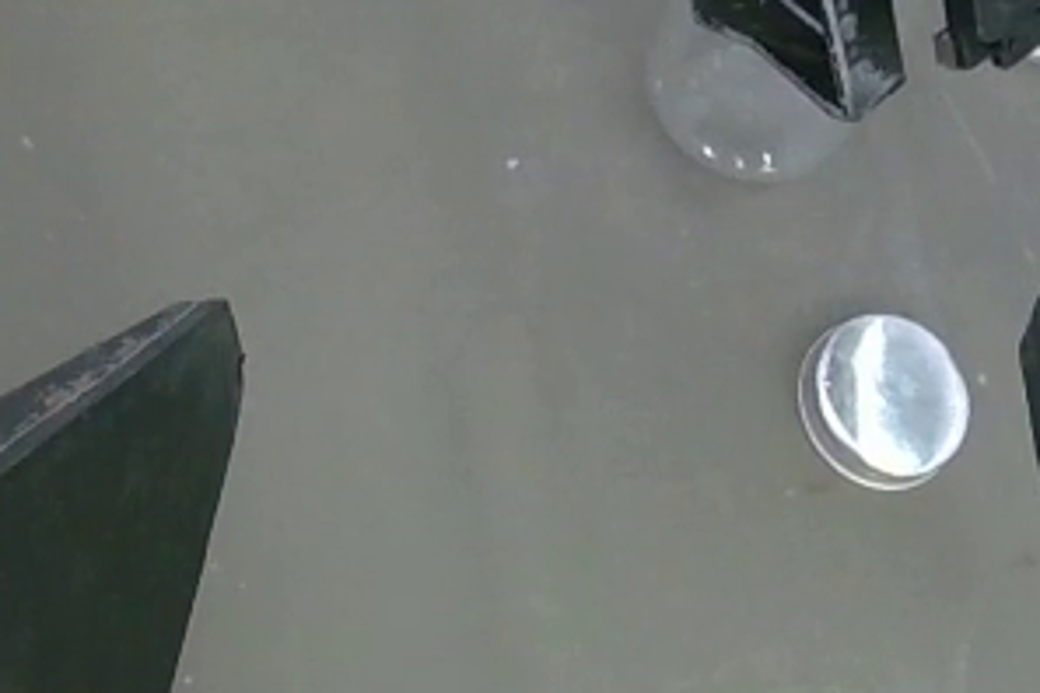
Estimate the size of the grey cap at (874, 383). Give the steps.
Real size ~ 5.3 cm
Opposite edges: (844, 324), (923, 480)
Apparent size = sqrt((923 - 844)**2 + (480 - 324)**2) = 175 px
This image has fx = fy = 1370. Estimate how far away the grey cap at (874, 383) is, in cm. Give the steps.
Depth = focal length * real size / apparent size = 1370 * 5.3 / 175 = 41.5 cm
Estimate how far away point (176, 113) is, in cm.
41.4
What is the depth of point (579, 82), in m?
0.460
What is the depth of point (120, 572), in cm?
11.7
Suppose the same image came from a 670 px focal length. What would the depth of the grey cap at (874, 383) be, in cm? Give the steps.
Depth = focal length * real size / apparent size = 670 * 5.3 / 175 = 20.3 cm
